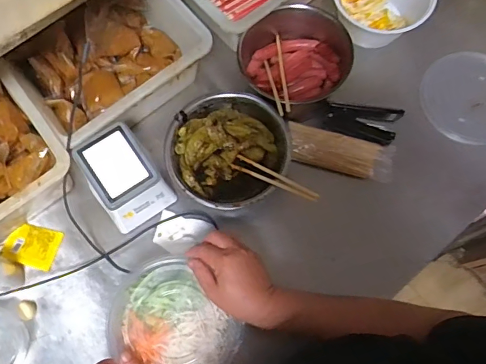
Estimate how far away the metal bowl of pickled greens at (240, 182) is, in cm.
68.4
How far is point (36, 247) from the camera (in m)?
0.66
